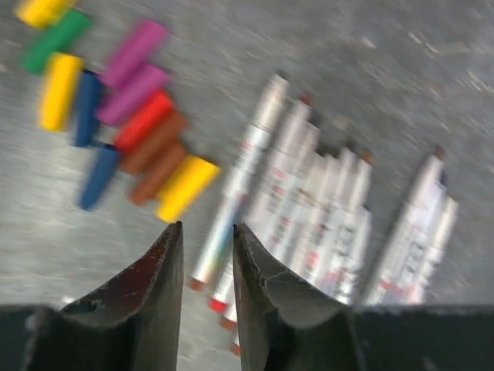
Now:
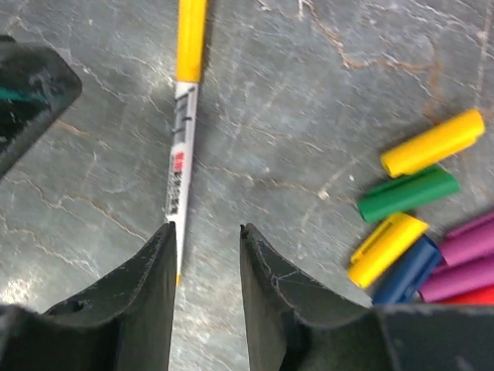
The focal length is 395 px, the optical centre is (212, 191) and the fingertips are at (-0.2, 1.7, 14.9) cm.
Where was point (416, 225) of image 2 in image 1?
[73, 60]
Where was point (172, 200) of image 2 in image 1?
out of view
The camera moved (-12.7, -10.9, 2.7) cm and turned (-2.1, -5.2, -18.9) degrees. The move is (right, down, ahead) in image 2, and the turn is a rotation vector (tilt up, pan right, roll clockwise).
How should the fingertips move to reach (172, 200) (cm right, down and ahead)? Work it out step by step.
Match in image 1: out of view, so can't triangulate
Estimated depth: about 18.6 cm
Right of the camera = (x - centre x) * depth / focal length = (172 - 212) * 18.6 / 395 = -1.9 cm
Down from the camera = (y - centre y) * depth / focal length = (200 - 191) * 18.6 / 395 = 0.4 cm
From the fingertips = (right, down, depth) - fingertips = (-1.9, 0.4, 18.6) - (-0.2, 1.7, 14.9) = (-1.7, -1.3, 3.7) cm
If I closed now, would that point be between the fingertips? no
